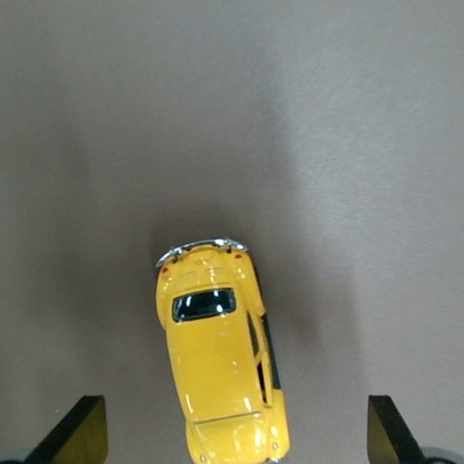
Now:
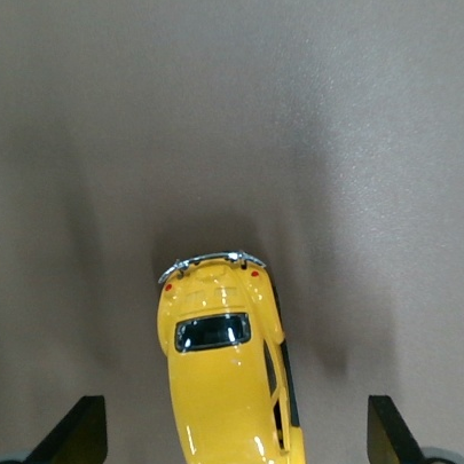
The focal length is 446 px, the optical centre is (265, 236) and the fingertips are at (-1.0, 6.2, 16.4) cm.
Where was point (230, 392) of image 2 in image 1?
[220, 353]
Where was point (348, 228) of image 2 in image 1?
[317, 216]
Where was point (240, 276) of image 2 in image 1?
[225, 259]
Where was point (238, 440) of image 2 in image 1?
[228, 394]
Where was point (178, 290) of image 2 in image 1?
[173, 272]
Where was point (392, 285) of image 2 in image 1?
[355, 265]
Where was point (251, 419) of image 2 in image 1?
[238, 377]
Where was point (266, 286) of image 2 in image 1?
[248, 267]
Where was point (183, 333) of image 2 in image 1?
[179, 307]
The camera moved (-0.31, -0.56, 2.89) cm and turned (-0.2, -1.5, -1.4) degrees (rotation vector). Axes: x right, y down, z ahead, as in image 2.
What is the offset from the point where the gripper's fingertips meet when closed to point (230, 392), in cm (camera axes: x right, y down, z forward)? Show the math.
Match in image 1: (220, 353)
Lens distortion: small
Without the rotation = (220, 353) rotated by (0.2, 1.5, 1.4) degrees = (229, 350)
Parallax in y = 350 - 392 = -42 px
Pixels from centre = 350 - 236 = 114 px
Depth = (focal length * move down - pixels from centre * move ahead) / parallax = (446 * (-0.56) - 114 * 2.89) / (-42) = (-249.76 - 329.46) / (-42) = -579.22 / (-42) = 13.8 cm
Right of the camera = (x - centre x) * depth / focal length = (230 - 265) * 13.8 / 446 = -1.1 cm
Down from the camera = (y - centre y) * depth / focal length = (392 - 236) * 13.8 / 446 = 4.8 cm
Offset = (right, down, depth) - fingertips = (-1.1, 4.8, 13.8) - (-1.0, 6.2, 16.4) = (-0.1, -1.4, -2.6) cm
Is that point where the fingertips would close? maybe
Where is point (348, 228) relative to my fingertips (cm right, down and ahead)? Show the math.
Match in image 1: (317, 216)
Lens distortion: small
Without the rotation = (317, 216) rotated by (0.2, 1.5, 1.4) degrees = (329, 216)
Parallax in x = 329 - 348 = -19 px
Pixels from centre = 329 - 265 = 64 px
Depth = (focal length * move right - pixels from centre * move ahead) / parallax = (446 * (-0.31) - 64 * 2.89) / (-19) = (-138.26 - 184.96) / (-19) = -323.22 / (-19) = 17.0 cm
Right of the camera = (x - centre x) * depth / focal length = (348 - 265) * 17.0 / 446 = 3.2 cm
Down from the camera = (y - centre y) * depth / focal length = (228 - 236) * 17.0 / 446 = -0.3 cm
Offset = (right, down, depth) - fingertips = (3.2, -0.3, 17.0) - (-1.0, 6.2, 16.4) = (4.2, -6.5, 0.6) cm
Is that point where the fingertips would close? no
